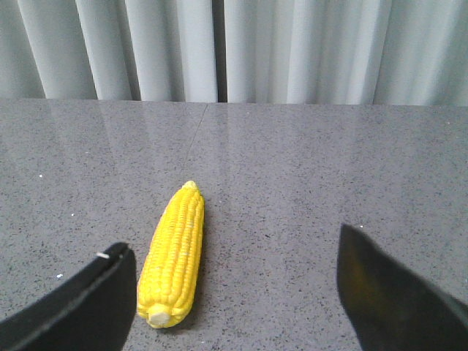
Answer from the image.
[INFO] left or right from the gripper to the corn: left
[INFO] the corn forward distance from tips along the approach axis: 14.1 centimeters
